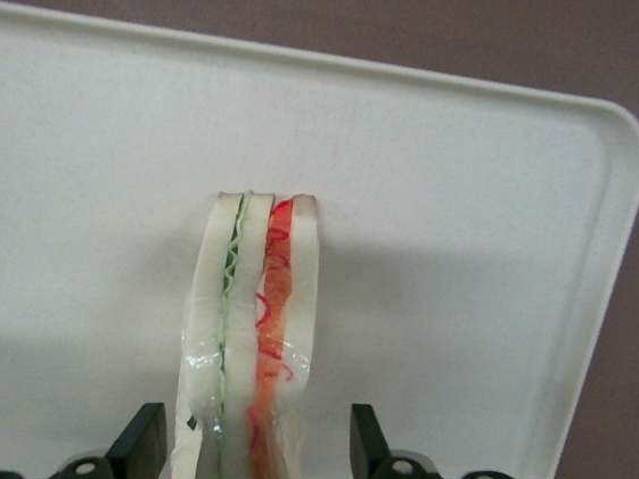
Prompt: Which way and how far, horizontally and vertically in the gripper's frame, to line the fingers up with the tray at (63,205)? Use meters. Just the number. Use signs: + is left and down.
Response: (+0.093, -0.079)

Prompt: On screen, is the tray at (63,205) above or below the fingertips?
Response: above

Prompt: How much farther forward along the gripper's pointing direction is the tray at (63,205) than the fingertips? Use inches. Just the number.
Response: 2.0

